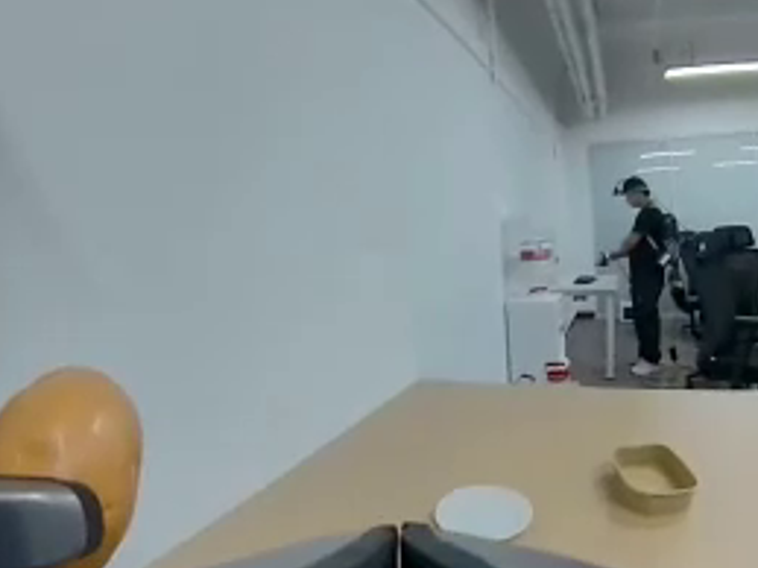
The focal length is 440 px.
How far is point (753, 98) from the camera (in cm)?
395.8
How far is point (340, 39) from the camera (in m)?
1.013
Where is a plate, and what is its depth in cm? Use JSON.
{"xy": [484, 510], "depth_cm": 64.7}
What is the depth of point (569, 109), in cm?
488.3
